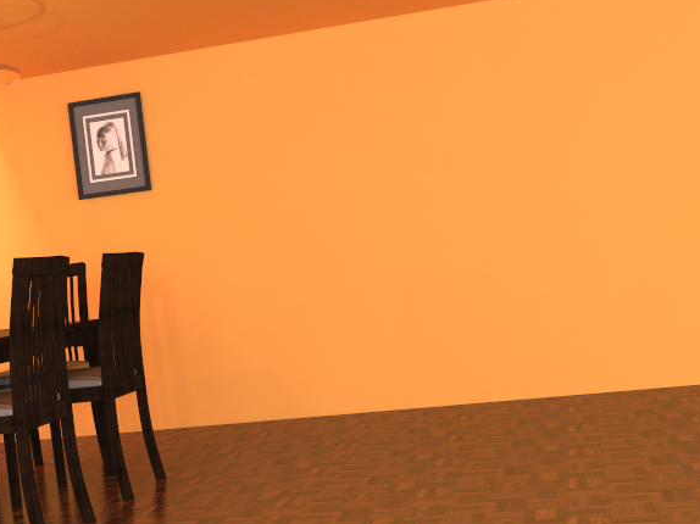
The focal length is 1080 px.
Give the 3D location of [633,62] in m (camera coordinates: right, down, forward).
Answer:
(1.18, -0.83, 4.53)

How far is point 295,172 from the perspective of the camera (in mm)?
4829

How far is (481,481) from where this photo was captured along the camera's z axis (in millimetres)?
3163

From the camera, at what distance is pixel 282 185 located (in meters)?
4.85

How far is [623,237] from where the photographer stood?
456cm

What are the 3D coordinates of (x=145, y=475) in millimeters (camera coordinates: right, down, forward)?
(-733, 768, 3861)

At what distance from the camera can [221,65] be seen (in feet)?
16.0

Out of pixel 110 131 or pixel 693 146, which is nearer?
pixel 693 146

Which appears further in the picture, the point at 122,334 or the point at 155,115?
the point at 155,115

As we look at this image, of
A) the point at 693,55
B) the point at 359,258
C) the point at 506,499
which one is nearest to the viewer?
the point at 506,499

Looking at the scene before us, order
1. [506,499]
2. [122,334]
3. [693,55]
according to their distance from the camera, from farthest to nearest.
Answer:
[693,55] → [122,334] → [506,499]

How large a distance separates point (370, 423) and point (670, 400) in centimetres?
119

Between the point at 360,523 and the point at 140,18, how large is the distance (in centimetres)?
229

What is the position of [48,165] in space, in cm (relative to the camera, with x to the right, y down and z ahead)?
(-143, -46, 507)

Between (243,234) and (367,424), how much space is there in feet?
3.49

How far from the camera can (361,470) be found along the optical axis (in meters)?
3.52

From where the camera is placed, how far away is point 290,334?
4857 mm

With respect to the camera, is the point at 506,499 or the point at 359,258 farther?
the point at 359,258

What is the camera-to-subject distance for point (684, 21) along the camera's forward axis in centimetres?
449

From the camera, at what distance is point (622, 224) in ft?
15.0

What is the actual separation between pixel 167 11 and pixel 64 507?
1892 millimetres

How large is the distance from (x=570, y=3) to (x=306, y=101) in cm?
120

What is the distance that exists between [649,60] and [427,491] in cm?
229
